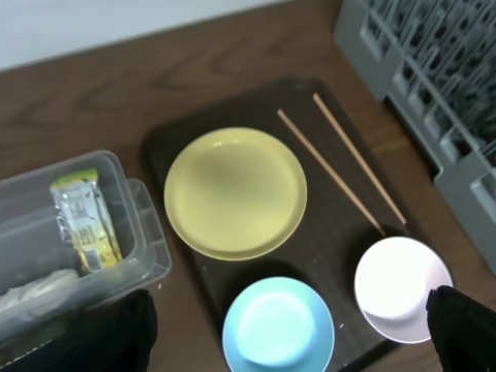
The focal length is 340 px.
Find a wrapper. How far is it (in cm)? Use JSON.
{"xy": [84, 219], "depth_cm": 35.6}
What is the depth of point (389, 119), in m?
0.531
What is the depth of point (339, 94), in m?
0.540
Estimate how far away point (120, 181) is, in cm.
34.7
